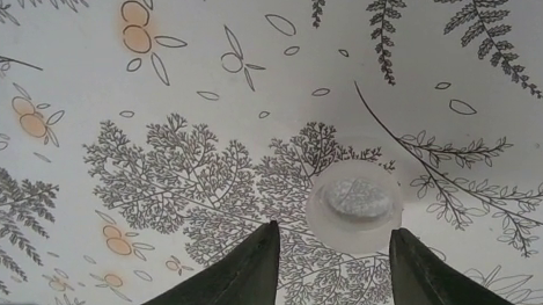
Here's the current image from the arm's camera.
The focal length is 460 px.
Measure the sideways offset of the white cap from the jaws. (Unit: cm) Format: JSON Positive means right. Answer: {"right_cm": 0.8}
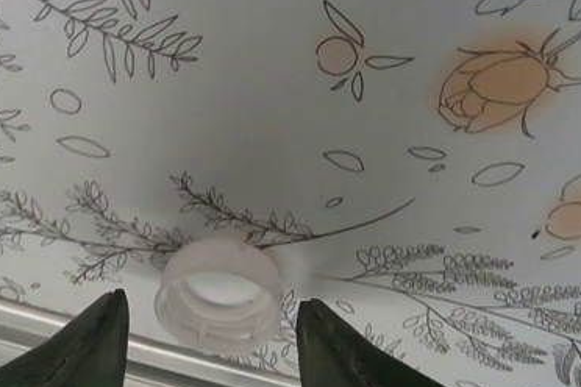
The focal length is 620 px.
Measure the sideways offset of the white cap at (216,292) from the jaws. (Unit: cm) Format: JSON Use signs: + is right. Answer: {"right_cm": 0.1}
